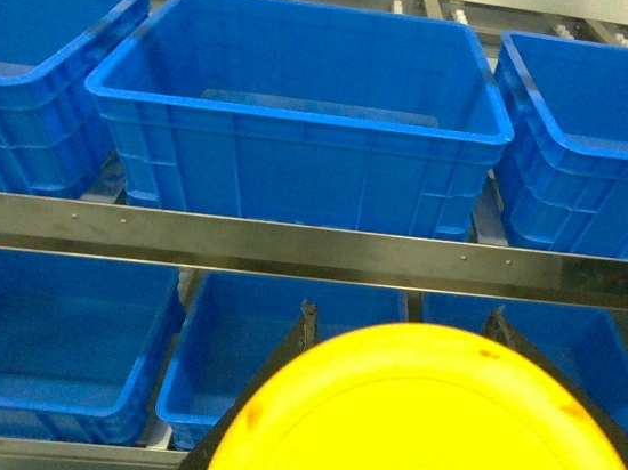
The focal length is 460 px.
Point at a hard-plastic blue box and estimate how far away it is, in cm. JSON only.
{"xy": [279, 86], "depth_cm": 73.6}
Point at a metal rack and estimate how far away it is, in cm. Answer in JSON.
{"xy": [94, 226], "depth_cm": 54.4}
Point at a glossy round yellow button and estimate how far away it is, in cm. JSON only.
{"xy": [413, 405], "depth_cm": 8.0}
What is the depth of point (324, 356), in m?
0.080
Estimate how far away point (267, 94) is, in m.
0.746
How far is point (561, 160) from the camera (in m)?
0.467
